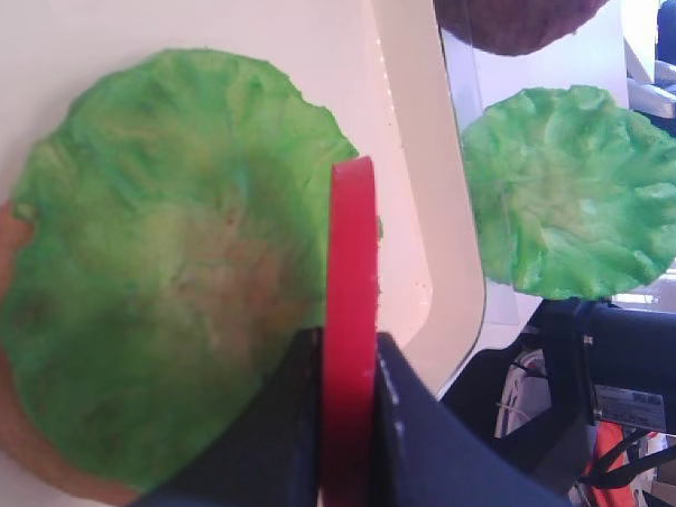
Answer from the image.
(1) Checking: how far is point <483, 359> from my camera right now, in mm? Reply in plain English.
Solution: The distance from the camera to point <483, 359> is 1123 millimetres.
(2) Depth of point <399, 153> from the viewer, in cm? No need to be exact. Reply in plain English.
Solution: From the lens, point <399, 153> is about 25 centimetres away.
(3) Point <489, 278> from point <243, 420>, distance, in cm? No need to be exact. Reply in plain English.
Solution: The Euclidean distance from point <489, 278> to point <243, 420> measures 23 centimetres.
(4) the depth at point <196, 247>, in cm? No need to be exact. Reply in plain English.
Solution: The camera is separated from point <196, 247> by 14 centimetres.
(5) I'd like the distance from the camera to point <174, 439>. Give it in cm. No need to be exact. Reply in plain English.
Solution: In this image, the depth of point <174, 439> is roughly 14 centimetres.
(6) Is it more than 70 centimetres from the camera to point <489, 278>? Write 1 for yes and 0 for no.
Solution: 0
